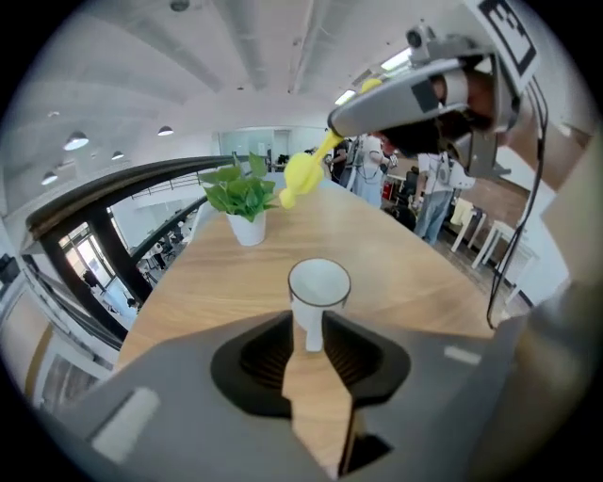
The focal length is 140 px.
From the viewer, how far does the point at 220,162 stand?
2.831 feet

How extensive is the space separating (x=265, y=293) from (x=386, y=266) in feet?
0.975

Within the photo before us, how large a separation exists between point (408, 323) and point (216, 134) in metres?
6.486

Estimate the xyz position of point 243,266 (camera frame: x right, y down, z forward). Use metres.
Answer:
(-0.145, 0.062, 0.319)

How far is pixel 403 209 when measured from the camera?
6.849 feet

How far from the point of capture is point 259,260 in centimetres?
34.2

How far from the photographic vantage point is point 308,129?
4532 millimetres

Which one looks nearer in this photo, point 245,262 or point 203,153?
point 245,262

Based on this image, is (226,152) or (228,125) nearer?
(228,125)

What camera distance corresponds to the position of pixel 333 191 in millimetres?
995

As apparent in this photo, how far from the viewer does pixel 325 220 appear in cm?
55.0

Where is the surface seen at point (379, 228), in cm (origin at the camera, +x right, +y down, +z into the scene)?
(28.9, -4.9, 51.8)

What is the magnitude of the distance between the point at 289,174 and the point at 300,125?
19.475 ft

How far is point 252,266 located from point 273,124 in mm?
5828

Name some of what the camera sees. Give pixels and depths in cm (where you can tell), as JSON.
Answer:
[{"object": "cup", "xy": [318, 281]}, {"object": "white pot", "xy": [248, 230], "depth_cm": 35.7}]

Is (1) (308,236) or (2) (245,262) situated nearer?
(2) (245,262)

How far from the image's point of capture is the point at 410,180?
268.9cm

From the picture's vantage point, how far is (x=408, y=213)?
6.541ft
